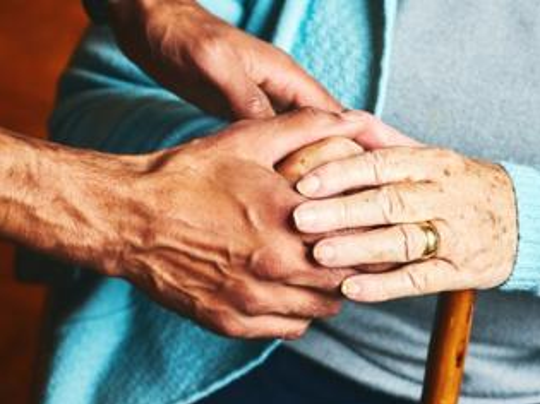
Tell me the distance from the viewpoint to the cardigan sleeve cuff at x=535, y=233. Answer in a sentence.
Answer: It's roughly 35.2 inches from the lens.
